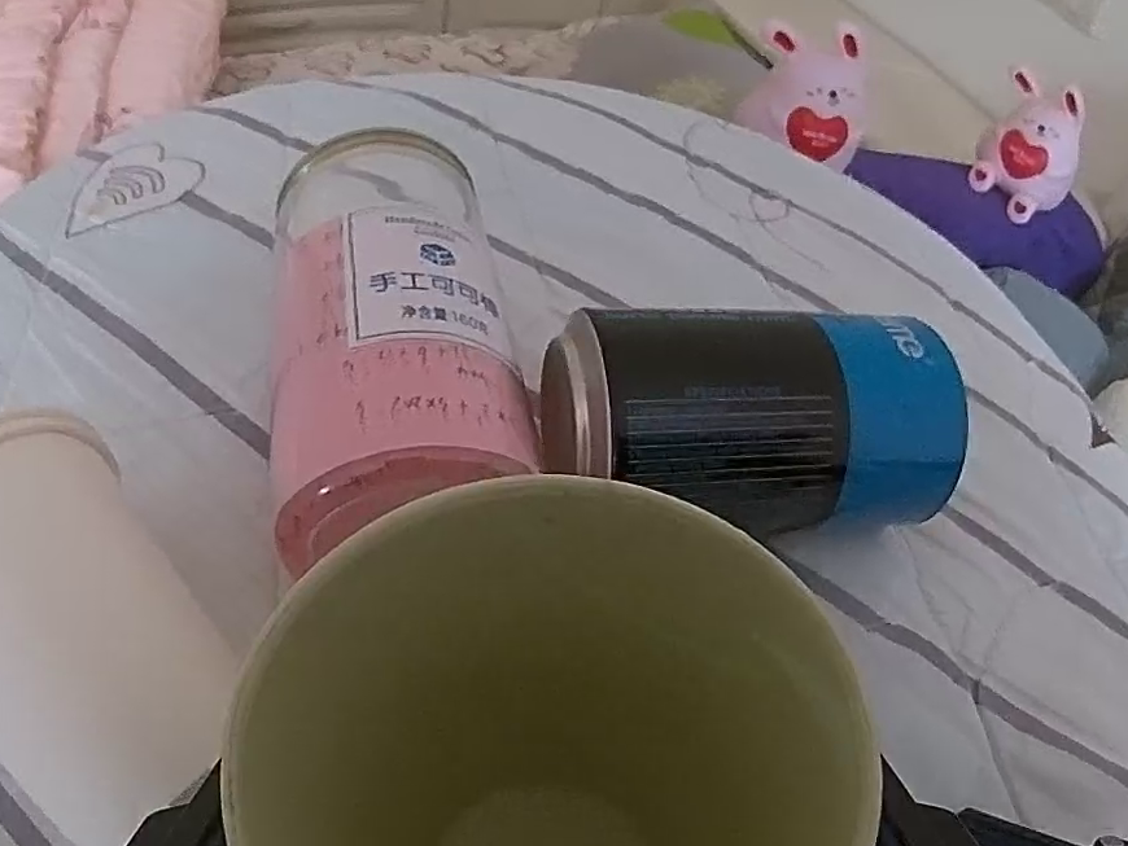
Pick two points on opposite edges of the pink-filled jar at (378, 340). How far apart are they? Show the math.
True size: about 6.0 cm
Endpoints: (271, 368), (503, 308)
Size in pixels = sqrt((503 - 271)^2 + (368 - 308)^2) = 240 px
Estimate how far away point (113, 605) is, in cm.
13.8
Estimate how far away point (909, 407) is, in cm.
19.5
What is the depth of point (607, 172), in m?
0.337
